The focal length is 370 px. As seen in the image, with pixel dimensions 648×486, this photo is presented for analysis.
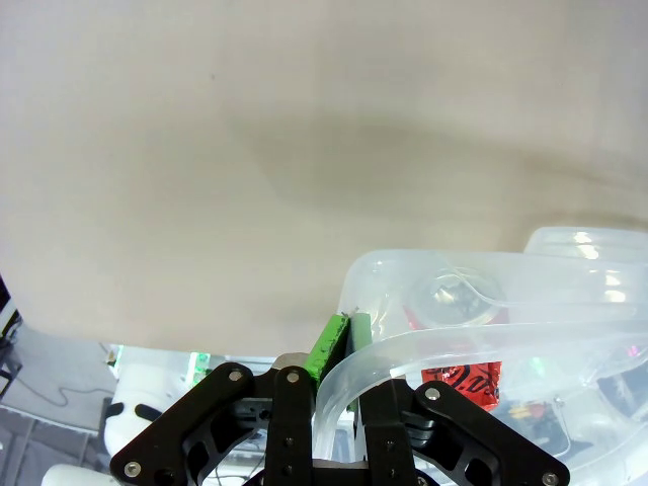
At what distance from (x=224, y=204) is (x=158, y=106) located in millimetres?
106

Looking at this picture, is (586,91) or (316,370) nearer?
(316,370)

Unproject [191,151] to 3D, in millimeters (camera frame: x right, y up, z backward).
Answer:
(-113, 83, -292)

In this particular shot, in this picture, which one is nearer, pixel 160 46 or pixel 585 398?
pixel 160 46

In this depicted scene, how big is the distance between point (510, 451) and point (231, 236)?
12.11 inches

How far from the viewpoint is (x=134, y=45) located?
9.22 inches

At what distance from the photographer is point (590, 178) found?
1.070ft

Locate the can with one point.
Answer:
[461,376]

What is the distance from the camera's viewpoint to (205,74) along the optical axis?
0.840 feet

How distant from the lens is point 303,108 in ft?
0.916

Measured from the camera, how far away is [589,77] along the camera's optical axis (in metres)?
0.261

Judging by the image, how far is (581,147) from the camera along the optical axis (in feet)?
1.000

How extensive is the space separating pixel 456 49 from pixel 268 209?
215 millimetres

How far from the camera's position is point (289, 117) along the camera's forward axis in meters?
0.282

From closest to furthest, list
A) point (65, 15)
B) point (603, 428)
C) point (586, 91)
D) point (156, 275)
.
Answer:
point (65, 15) → point (586, 91) → point (156, 275) → point (603, 428)

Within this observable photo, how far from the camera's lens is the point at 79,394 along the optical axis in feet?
6.329

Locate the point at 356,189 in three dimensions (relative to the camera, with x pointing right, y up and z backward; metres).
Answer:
(0.029, 0.052, -0.324)

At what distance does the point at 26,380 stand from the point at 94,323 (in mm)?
2467
